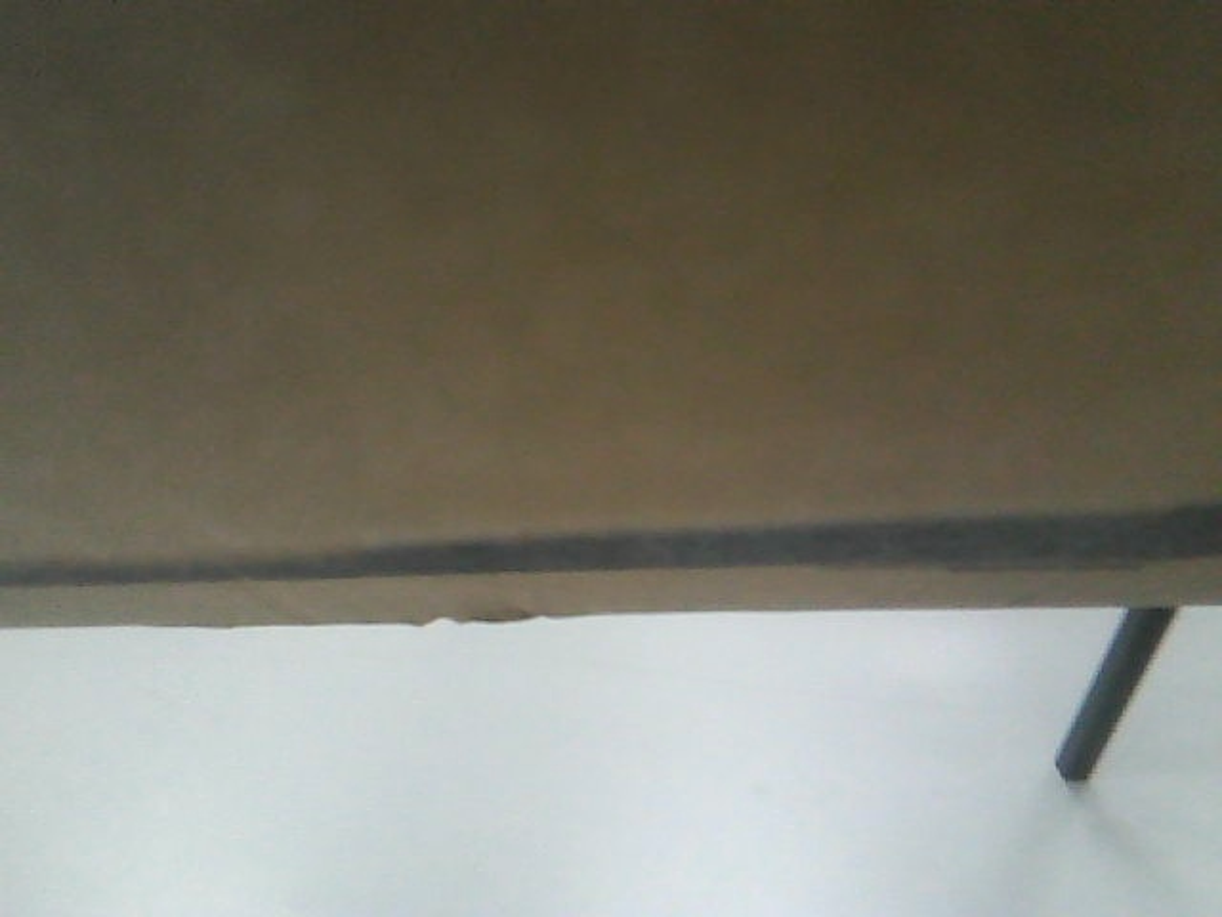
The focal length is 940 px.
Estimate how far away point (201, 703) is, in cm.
152.2
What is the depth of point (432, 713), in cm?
145.6
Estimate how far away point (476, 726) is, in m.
1.440
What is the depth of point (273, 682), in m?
1.545
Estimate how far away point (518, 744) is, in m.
1.411
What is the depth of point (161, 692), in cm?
152.5
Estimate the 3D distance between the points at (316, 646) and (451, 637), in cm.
23.1
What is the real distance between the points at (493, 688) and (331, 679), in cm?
27.7
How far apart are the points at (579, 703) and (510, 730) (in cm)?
12.3
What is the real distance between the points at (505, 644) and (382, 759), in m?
0.319
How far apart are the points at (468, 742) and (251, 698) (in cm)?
38.5
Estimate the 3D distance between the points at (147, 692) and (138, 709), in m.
0.043
